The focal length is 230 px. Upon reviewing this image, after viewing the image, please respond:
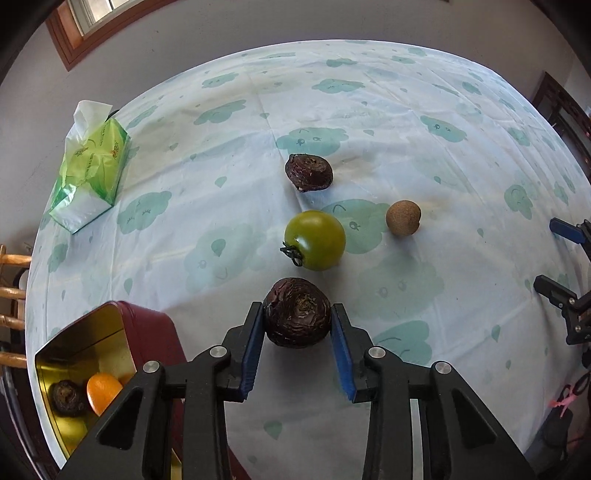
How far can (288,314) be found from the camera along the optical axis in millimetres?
105

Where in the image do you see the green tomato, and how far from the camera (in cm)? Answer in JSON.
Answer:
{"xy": [315, 240], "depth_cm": 12.3}

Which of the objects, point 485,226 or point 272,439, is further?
point 485,226

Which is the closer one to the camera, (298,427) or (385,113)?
(298,427)

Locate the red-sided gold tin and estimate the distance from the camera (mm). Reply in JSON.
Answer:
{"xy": [110, 332], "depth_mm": 129}

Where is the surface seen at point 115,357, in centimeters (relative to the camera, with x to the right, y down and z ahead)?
(-15.0, 8.9, 12.8)

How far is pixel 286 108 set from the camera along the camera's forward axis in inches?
8.68

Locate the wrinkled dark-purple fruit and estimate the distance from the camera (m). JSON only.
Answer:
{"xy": [297, 313], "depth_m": 0.105}

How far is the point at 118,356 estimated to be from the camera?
0.128 meters

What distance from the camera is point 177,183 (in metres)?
0.189

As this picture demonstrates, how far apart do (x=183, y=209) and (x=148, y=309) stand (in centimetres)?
9.2

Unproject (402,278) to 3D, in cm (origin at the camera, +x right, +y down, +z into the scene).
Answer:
(7.0, 1.9, 13.9)

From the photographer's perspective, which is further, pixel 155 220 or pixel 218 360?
pixel 155 220

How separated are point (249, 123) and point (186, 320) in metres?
0.202

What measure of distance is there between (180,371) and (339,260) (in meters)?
0.105

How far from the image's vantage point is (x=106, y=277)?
157 millimetres

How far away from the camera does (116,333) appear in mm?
134

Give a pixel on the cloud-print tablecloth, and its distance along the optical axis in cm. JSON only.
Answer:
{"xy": [406, 122], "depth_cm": 20.1}

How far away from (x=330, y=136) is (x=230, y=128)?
0.109m

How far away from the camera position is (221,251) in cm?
15.7

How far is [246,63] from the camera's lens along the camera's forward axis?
30.0cm
